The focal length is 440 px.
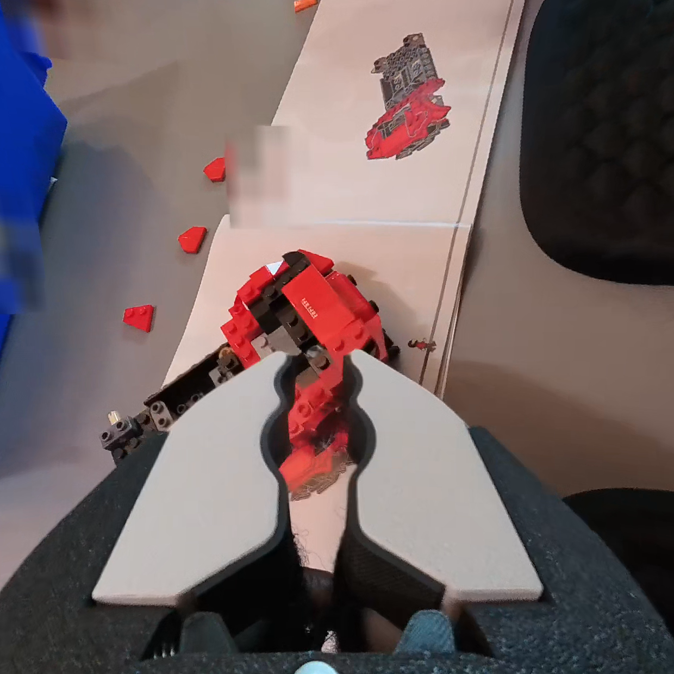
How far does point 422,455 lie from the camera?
0.09 metres

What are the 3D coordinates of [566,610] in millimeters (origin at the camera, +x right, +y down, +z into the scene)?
(32, 39, 58)

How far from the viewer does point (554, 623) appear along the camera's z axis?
57 mm

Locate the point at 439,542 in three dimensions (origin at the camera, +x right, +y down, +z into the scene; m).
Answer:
(0.016, 0.034, 0.068)

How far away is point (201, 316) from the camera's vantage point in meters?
0.22

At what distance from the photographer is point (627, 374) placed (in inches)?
6.36

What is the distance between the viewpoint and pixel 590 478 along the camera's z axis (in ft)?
0.49

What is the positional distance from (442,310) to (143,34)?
35.4cm

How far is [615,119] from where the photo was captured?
0.631 ft

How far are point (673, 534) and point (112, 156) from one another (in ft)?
1.18

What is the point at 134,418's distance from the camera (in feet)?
0.63

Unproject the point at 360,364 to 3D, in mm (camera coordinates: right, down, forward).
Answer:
(6, 9, 117)

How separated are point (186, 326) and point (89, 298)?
7.4 centimetres

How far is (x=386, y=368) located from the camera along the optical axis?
11.6cm

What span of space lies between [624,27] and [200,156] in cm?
22.2

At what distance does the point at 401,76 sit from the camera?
26.6 cm
